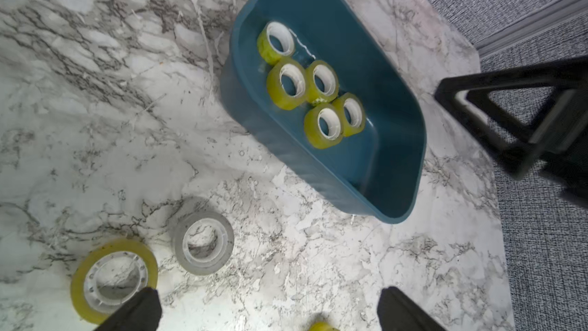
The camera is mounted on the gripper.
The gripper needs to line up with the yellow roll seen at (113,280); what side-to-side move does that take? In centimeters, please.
Left by 10.6 cm
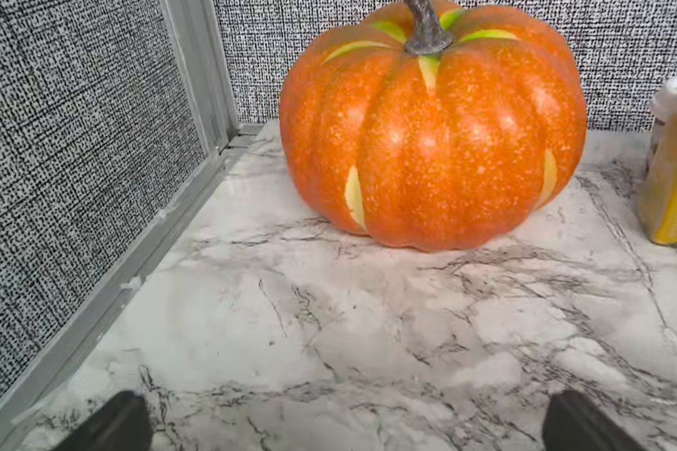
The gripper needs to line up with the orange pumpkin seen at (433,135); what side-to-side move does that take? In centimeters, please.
Right by 5.4 cm
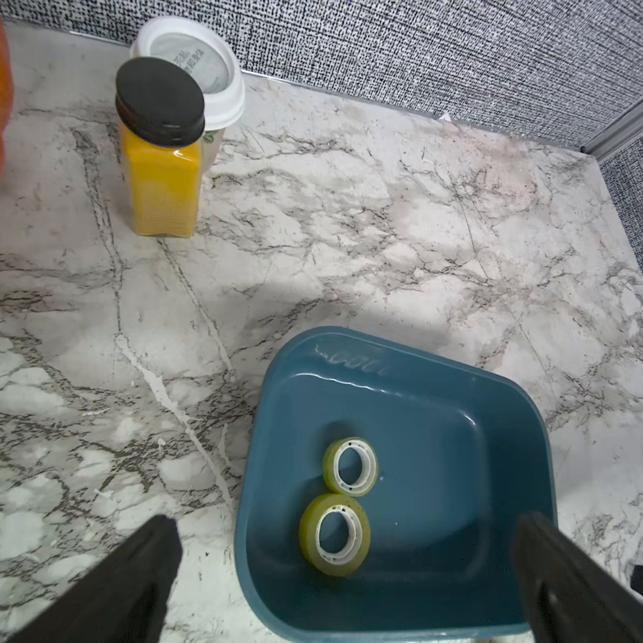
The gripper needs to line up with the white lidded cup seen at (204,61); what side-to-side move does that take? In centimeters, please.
Left by 9.0 cm
